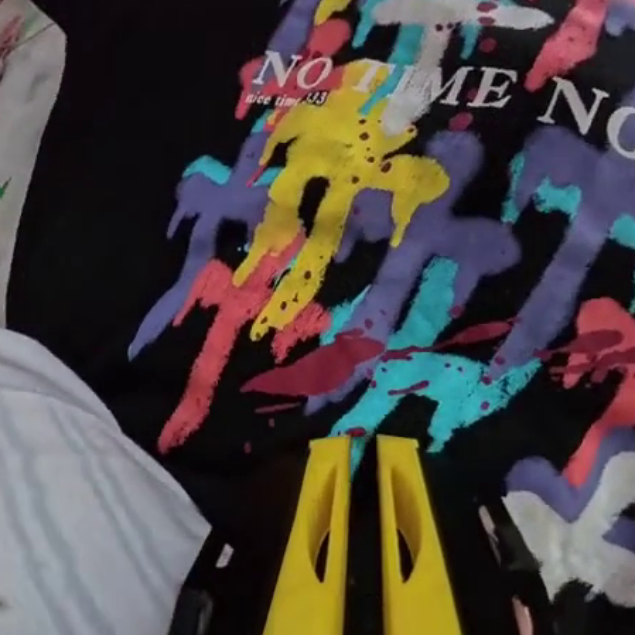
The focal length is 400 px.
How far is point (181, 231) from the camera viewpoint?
0.870 ft

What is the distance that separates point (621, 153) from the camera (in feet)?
0.505

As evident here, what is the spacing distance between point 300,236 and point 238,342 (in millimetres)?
71

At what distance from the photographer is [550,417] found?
0.170 metres

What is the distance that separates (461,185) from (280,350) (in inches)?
5.15

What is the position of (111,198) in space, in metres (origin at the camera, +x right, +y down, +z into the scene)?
(-0.158, -0.101, 0.292)

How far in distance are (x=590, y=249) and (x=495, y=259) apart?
0.155 ft

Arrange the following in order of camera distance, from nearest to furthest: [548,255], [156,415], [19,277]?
[548,255] → [156,415] → [19,277]

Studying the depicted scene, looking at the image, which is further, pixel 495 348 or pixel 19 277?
pixel 19 277

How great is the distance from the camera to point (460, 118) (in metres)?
0.198

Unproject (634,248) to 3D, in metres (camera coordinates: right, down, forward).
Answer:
(0.147, -0.045, 0.157)

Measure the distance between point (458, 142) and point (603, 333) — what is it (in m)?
0.120

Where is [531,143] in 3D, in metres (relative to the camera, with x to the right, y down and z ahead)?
(0.101, -0.093, 0.177)

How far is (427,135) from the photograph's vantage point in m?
0.207

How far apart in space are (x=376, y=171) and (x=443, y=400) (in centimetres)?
12.9

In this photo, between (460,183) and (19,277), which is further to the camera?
(19,277)

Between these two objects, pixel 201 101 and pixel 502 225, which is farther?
pixel 201 101

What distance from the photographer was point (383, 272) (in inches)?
8.50

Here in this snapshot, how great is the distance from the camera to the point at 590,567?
14.4 cm

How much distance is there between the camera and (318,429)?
0.210 m

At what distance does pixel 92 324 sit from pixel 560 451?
31.4 cm

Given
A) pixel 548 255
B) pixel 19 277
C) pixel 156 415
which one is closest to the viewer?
pixel 548 255

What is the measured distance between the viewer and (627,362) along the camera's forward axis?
0.157 meters
